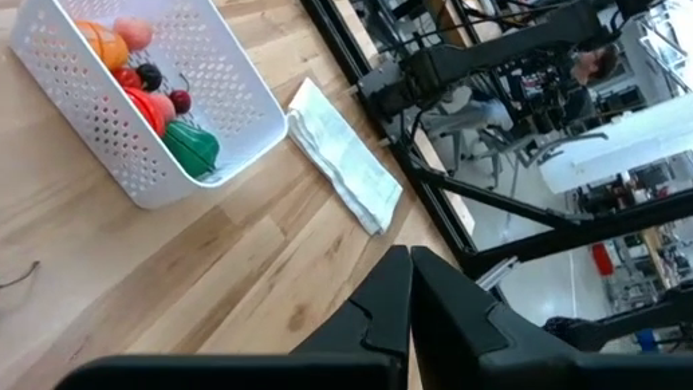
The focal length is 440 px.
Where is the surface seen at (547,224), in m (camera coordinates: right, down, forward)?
(0.357, 0.052, 0.747)

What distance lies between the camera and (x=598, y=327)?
2.568ft

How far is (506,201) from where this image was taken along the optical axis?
0.759 meters

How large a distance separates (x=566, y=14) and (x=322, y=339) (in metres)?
0.707

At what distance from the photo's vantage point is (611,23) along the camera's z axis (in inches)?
23.72

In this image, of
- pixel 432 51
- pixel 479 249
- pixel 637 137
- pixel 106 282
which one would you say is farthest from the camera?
pixel 637 137

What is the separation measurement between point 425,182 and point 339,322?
755 mm

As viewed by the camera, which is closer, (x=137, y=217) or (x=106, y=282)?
(x=106, y=282)

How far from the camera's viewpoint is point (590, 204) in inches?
178.67

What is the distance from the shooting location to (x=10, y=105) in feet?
1.095

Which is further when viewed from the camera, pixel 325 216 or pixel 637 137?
pixel 637 137

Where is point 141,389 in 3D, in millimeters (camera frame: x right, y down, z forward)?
(-16, 15, 35)

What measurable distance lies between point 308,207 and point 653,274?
5.508 meters

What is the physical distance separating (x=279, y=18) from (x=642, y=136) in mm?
4411

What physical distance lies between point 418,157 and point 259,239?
1.445 ft

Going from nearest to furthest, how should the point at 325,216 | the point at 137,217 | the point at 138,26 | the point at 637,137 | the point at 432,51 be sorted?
the point at 137,217, the point at 138,26, the point at 325,216, the point at 432,51, the point at 637,137

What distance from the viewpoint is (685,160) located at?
4.060 m

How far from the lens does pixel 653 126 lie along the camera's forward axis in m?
3.885

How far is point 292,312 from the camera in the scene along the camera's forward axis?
47.6cm

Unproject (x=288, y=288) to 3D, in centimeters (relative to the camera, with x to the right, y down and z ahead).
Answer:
(-6.2, 10.3, 48.4)

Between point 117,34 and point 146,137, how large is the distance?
13.2 centimetres

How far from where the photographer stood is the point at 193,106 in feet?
1.525

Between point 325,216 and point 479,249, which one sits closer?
point 325,216
